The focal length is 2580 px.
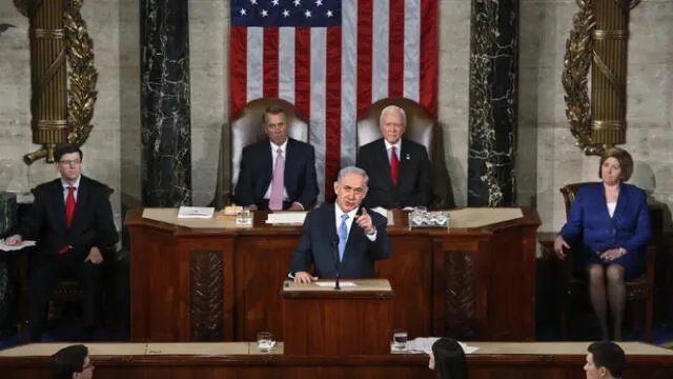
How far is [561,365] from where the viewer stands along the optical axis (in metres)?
14.2

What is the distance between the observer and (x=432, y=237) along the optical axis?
18125mm

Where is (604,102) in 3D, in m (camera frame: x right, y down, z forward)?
(2.41, -0.78, 23.23)

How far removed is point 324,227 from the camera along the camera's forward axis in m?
16.2

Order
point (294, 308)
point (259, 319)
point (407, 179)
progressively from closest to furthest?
1. point (294, 308)
2. point (259, 319)
3. point (407, 179)

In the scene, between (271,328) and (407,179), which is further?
(407,179)

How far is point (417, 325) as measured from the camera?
60.1 ft

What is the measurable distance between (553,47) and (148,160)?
3.85 m

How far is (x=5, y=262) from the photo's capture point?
2045 cm

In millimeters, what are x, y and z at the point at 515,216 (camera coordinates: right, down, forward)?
(1343, 201, 19359)

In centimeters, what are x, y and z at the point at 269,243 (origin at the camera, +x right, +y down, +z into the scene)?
(-47, 38, 1827)

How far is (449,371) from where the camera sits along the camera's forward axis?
12.6 metres

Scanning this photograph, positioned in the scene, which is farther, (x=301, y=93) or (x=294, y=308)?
(x=301, y=93)

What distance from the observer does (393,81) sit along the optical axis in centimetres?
2362

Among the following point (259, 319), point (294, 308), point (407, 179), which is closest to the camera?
point (294, 308)

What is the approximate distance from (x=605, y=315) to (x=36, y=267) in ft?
14.5

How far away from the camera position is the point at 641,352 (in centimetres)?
1438

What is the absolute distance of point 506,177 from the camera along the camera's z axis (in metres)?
22.9

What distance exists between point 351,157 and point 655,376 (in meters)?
9.81

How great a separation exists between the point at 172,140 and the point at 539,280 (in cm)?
345

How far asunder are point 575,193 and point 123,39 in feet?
14.4

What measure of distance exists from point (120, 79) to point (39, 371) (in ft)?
31.4
